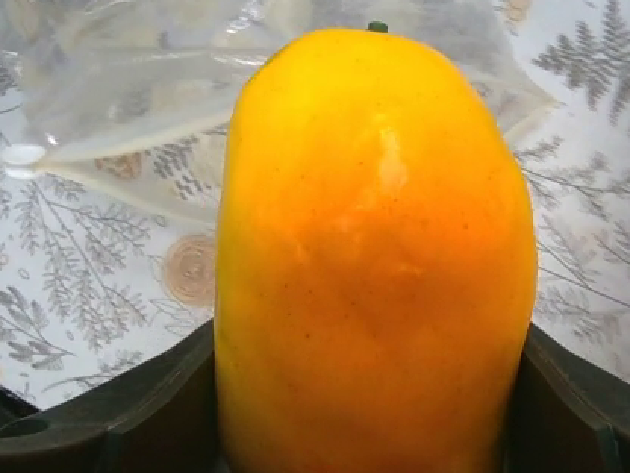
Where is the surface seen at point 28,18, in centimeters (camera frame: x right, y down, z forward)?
(-17.4, -13.2, 38.0)

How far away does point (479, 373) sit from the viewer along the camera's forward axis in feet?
0.316

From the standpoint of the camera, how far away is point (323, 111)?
9.1 centimetres

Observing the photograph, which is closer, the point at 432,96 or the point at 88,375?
the point at 432,96

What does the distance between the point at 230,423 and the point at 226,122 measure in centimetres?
25.8

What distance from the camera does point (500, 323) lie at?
0.097 metres

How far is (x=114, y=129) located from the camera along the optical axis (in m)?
0.358

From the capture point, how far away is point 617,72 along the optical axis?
29.2 centimetres

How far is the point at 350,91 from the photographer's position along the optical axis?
9.2 cm

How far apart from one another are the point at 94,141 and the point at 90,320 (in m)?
0.103

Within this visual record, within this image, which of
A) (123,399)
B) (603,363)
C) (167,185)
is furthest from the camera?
(167,185)

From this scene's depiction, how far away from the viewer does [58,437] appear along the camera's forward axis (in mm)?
70

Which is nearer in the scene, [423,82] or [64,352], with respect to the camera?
[423,82]

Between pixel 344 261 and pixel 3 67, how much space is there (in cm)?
36.7

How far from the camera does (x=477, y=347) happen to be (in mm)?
95

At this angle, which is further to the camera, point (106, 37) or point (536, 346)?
point (106, 37)

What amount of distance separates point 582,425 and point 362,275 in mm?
36

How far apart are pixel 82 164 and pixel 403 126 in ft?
1.022

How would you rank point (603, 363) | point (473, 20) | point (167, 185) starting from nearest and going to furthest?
point (603, 363) < point (473, 20) < point (167, 185)

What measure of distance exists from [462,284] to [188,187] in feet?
0.895

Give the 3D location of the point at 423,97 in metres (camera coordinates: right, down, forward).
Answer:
(0.017, -0.022, 0.092)

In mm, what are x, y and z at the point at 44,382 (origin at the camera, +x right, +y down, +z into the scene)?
(-154, 84, 355)

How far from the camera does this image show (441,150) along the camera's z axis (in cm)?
8.9
